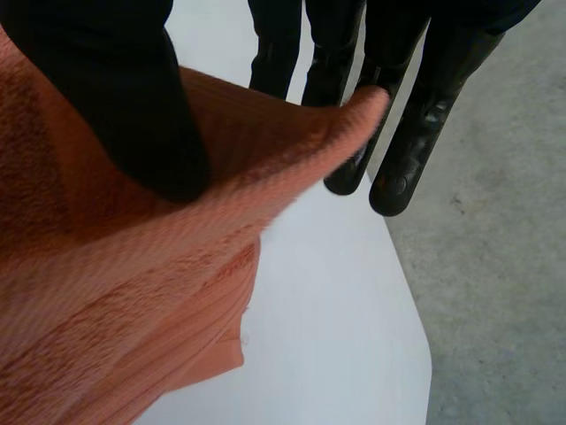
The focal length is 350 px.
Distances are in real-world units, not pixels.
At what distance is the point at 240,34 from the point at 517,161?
38.5 cm

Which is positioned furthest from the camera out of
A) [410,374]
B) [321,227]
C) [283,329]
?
[410,374]

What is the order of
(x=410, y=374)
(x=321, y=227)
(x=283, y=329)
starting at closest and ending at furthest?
(x=283, y=329) → (x=321, y=227) → (x=410, y=374)

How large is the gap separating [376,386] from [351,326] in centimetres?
7.0

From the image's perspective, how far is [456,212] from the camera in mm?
502

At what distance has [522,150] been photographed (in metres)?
0.448

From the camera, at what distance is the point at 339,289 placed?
33.3 cm

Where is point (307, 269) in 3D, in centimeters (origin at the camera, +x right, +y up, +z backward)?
(2.3, -5.0, -29.3)

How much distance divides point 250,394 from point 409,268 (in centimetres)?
42.3

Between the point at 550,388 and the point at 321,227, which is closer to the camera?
the point at 321,227

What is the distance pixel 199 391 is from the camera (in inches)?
6.60

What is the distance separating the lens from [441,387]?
0.576 metres

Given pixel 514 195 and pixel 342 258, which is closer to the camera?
pixel 342 258

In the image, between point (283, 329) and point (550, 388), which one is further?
point (550, 388)

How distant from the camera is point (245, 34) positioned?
33.5 cm

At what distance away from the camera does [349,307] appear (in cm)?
33.9

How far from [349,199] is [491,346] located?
332 mm

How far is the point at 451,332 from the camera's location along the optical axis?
54.8 cm

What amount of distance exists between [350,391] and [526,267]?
13.63 inches

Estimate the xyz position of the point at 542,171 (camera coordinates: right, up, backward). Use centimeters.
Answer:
(33.8, 4.9, -44.4)

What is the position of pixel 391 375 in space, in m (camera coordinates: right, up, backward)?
(0.123, -0.183, -0.381)

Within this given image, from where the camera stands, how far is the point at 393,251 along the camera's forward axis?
54.1 cm

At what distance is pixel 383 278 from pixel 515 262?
7.70 inches
